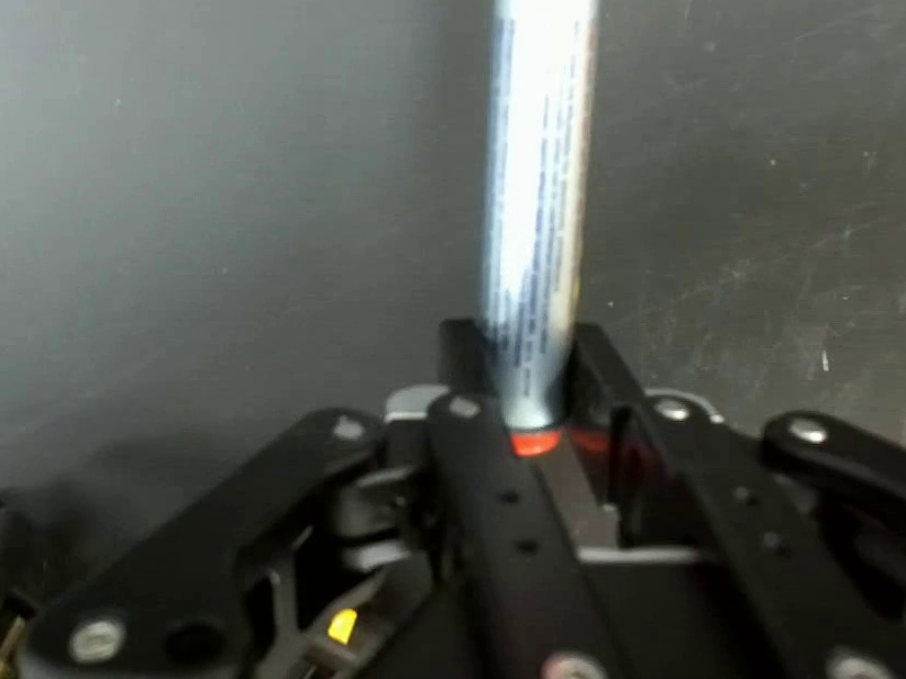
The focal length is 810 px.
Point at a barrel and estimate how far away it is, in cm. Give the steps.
Pixel: (540, 185)
Opposite edges: (487, 168), (587, 172)
Apparent span = √((587 − 487)² + (172 − 168)²) = 100 px
Real span ≈ 1.9 cm
Distance = focal length × real span ÷ apparent span = 810 × 1.9 ÷ 100 = 15.4 cm
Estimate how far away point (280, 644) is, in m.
0.105
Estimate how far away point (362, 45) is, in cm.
22.7
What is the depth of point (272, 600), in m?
0.101
